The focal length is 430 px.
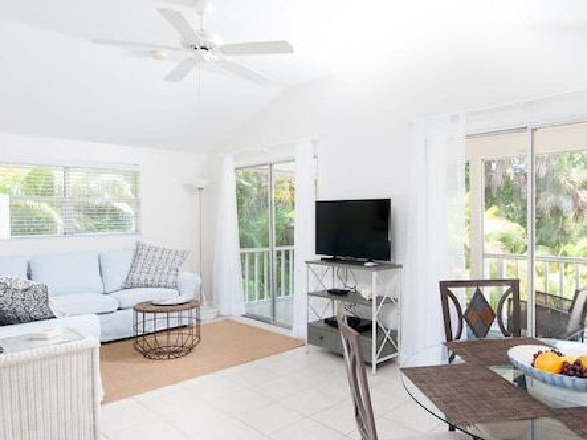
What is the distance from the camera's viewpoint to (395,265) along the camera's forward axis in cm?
378

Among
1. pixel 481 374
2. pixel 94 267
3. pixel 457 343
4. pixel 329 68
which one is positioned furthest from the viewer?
pixel 94 267

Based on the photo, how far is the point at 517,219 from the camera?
3340 mm

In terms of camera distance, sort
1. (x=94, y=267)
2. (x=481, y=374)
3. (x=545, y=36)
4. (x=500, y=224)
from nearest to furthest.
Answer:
(x=481, y=374) < (x=545, y=36) < (x=500, y=224) < (x=94, y=267)

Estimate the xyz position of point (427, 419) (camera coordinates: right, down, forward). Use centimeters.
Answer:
(89, 131, 274)

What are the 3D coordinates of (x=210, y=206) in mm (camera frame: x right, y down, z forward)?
(-1209, -207, 6462)

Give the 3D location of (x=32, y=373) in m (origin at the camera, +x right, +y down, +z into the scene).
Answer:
(-1.37, 0.81, 2.41)

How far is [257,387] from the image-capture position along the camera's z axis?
11.4 ft

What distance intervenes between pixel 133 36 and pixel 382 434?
3.61 meters

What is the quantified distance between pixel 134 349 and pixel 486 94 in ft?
13.5

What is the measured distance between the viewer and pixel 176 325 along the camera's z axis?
5.18 metres

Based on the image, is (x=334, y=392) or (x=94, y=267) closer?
(x=334, y=392)

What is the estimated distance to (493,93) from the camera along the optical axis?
10.5 feet

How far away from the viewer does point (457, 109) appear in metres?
3.43

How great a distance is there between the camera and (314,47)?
12.8 ft

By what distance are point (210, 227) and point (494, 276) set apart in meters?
4.14

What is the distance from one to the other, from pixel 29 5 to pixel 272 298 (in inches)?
147

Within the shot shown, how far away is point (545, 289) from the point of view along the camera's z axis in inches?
127

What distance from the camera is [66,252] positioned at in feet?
17.5

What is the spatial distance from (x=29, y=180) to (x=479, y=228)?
4.87 metres

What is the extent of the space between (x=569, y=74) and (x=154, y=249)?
4.78 meters

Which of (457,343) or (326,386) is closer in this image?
(457,343)

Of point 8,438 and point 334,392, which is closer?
point 8,438
